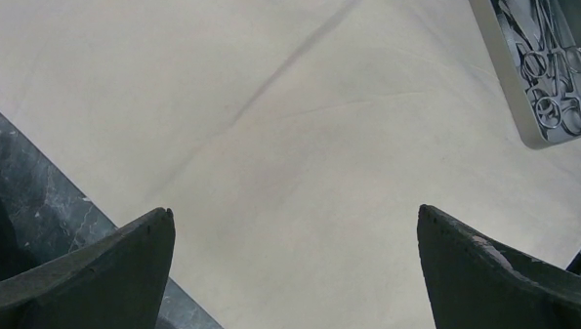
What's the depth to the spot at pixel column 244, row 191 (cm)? 37.7
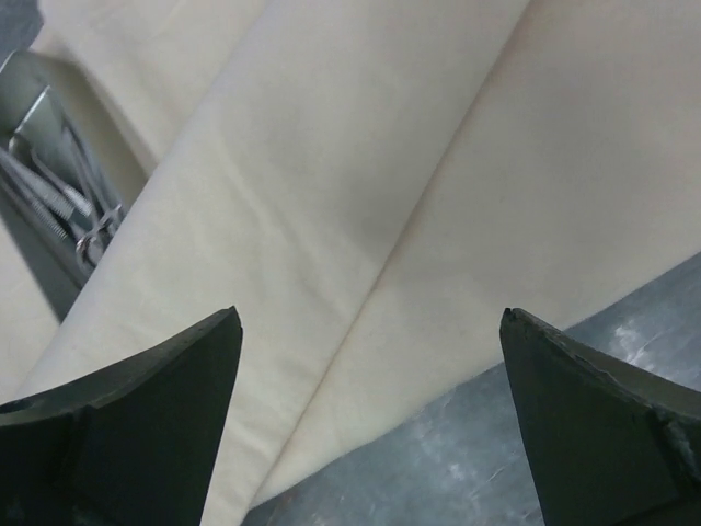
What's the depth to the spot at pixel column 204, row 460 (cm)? 12.0
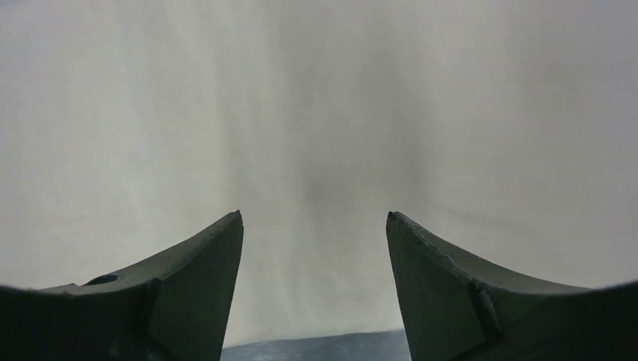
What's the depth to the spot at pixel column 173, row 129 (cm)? 25.3
